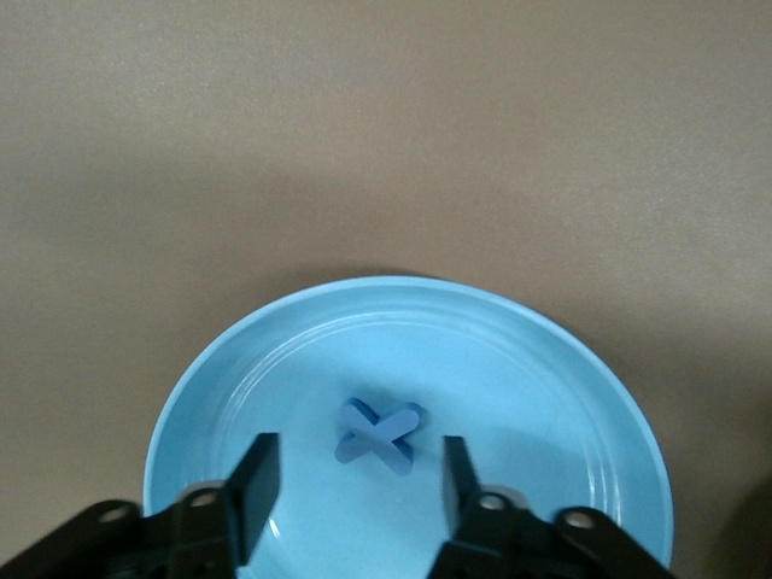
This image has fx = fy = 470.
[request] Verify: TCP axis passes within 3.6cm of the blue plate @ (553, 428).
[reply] nope
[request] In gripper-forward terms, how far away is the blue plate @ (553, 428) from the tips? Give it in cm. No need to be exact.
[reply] 2cm
